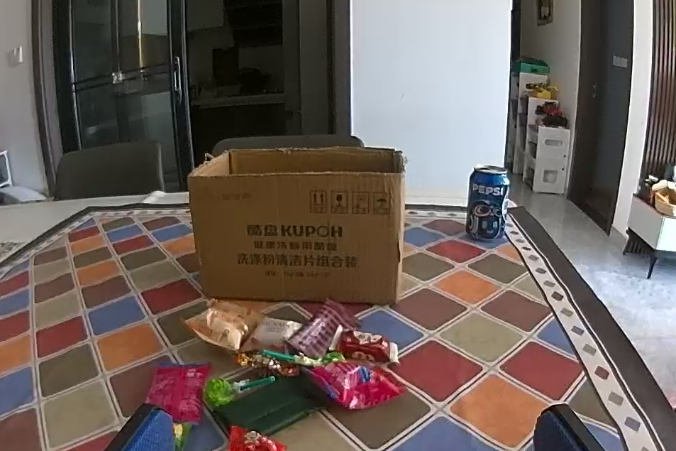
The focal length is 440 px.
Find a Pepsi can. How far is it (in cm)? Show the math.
Position in the image: (489, 203)
Edge pixels: (484, 240), (490, 165)
Span in pixels = √((490 - 484)² + (240 - 165)²) = 75 px
Real span ≈ 11.4 cm
Distance = focal length × real span / span in pixels = 440 × 11.4 / 75 = 66.9 cm
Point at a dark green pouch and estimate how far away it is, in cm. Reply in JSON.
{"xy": [271, 405], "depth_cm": 33.1}
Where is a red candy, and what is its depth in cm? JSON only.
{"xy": [257, 444], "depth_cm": 28.2}
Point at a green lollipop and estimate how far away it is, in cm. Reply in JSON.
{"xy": [235, 391], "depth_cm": 33.0}
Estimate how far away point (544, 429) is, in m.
0.100
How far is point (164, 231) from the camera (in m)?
0.725
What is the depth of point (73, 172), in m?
1.040
